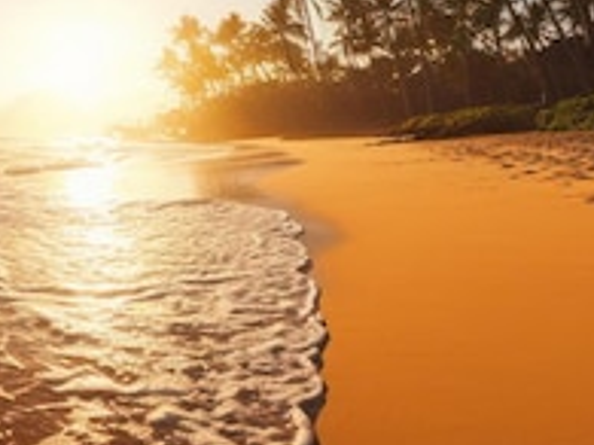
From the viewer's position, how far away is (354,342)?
410 cm

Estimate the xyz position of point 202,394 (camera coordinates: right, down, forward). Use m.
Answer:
(-0.46, 0.79, 3.19)

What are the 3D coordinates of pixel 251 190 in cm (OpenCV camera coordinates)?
(-92, -56, 1231)

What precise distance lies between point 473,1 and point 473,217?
4680 cm

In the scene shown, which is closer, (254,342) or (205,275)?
(254,342)

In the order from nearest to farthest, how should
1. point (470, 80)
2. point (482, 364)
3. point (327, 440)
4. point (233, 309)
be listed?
point (327, 440), point (482, 364), point (233, 309), point (470, 80)

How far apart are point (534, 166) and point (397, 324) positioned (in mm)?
9884

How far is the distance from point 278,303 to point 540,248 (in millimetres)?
2565

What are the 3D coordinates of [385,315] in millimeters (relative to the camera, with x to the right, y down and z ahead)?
(435, 557, 4632)

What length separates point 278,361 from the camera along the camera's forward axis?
12.2 feet

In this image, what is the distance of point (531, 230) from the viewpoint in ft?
23.9

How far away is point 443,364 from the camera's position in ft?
12.4

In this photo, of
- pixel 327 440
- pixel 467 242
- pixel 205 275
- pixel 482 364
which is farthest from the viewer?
pixel 467 242

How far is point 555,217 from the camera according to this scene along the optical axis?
793cm

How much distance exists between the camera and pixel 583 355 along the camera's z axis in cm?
390

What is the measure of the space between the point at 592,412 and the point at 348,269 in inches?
113

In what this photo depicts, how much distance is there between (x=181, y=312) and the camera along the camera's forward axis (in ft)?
14.7

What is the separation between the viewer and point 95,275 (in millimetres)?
5367

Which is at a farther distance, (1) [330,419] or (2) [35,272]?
(2) [35,272]

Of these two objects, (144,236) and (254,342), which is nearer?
(254,342)

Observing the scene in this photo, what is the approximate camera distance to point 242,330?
419cm

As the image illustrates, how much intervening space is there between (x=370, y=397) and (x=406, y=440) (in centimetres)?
42

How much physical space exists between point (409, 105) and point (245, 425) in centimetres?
5060
